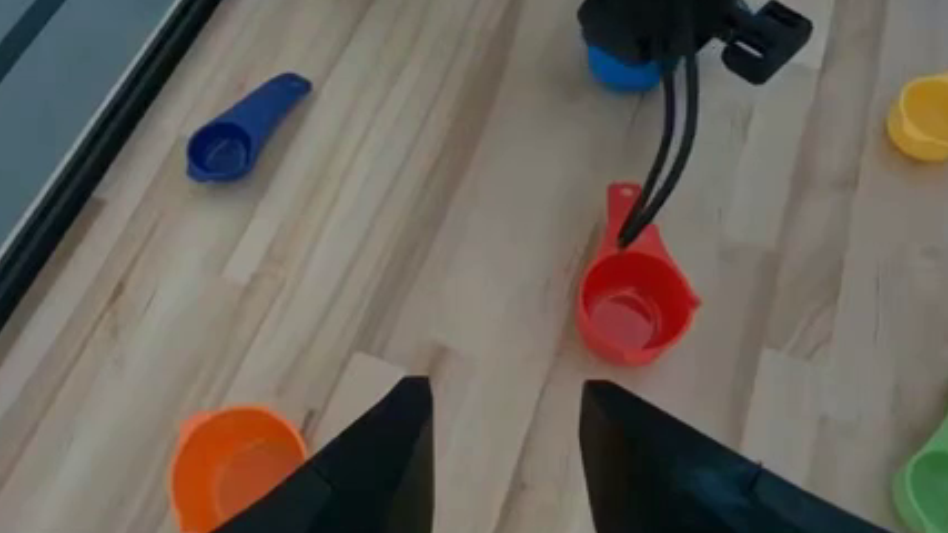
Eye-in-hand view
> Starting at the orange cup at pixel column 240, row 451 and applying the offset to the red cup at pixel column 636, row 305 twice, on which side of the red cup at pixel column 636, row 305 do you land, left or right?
Right
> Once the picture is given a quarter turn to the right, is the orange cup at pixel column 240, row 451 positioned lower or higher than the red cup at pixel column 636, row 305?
Higher
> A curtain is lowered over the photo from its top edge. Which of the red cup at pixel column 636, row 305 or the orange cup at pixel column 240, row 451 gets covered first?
The red cup
